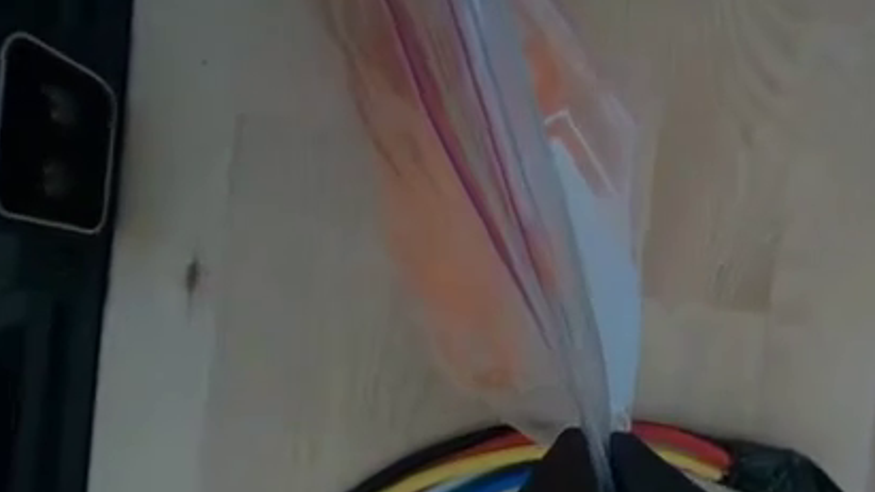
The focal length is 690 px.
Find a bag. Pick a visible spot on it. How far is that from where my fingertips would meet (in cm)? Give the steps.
Where the fingertips would meet: pixel (590, 459), depth ≈ 10.9 cm
Bag: pixel (518, 339), depth ≈ 21.4 cm
Forward = object depth - fingertip depth = 21.4 - 10.9 = 10.5 cm
Right of the fingertips ≈ -1.2 cm
Down from the fingertips ≈ -1.9 cm
Distance = √(forward² + right² + down²) = √(10.5² + (-1.2)² + (-1.9)²) = 10.7 cm
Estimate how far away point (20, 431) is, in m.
0.20
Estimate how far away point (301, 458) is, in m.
0.21
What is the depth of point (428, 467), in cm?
21.1
